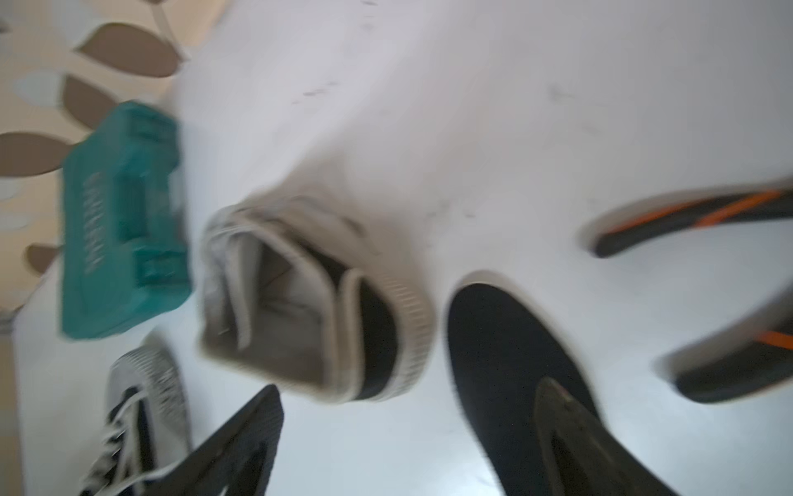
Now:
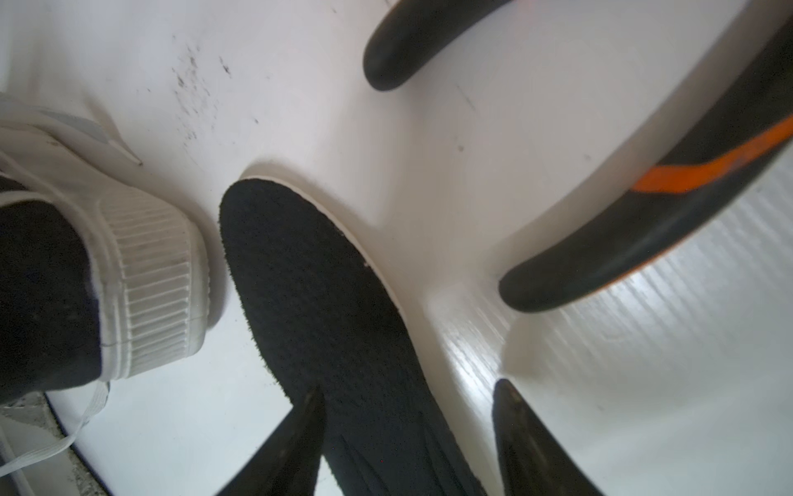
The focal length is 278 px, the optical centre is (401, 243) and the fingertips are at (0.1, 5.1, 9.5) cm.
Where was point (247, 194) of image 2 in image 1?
[480, 293]
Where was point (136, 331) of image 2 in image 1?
[409, 369]
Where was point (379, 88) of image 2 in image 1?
[594, 256]
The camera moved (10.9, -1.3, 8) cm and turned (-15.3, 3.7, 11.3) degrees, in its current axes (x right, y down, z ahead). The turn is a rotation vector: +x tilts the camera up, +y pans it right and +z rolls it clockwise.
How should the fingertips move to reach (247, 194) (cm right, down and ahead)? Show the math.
Same point in image 1: (480, 293)
Lens distortion: small
Without the rotation = (480, 293) rotated by (15.3, -3.7, -11.3) degrees = (461, 204)
Parallax in x = 461 − 247 = 214 px
Pixels from centre = 461 − 401 = 60 px
Depth = (focal length × move right − pixels from centre × move ahead) / parallax = (278 × 10.9 − 60 × 8) / 214 = (3030.2 − 480) / 214 = 2550.2 / 214 = 11.9 cm
Right of the camera = (x − centre x) × depth / focal length = (247 − 401) × 11.9 / 278 = -6.6 cm
Down from the camera = (y − centre y) × depth / focal length = (194 − 243) × 11.9 / 278 = -2.1 cm
From the fingertips = (right, down, depth) − fingertips = (-6.6, -2.1, 11.9) − (0.1, 5.1, 9.5) = (-6.7, -7.2, 2.4) cm
Between the fingers? no
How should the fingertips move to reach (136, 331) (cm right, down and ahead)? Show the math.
Same point in image 1: (409, 369)
Lens distortion: small
Without the rotation = (409, 369) rotated by (15.3, -3.7, -11.3) degrees = (407, 286)
Parallax in x = 407 − 136 = 271 px
Pixels from centre = 407 − 401 = 6 px
Depth = (focal length × move right − pixels from centre × move ahead) / parallax = (278 × 10.9 − 6 × 8) / 271 = (3030.2 − 48) / 271 = 2982.2 / 271 = 11.0 cm
Right of the camera ≈ -10.5 cm
Down from the camera ≈ 3.2 cm
From the fingertips = (right, down, depth) − fingertips = (-10.5, 3.2, 11.0) − (0.1, 5.1, 9.5) = (-10.6, -1.9, 1.5) cm
Between the fingers? no
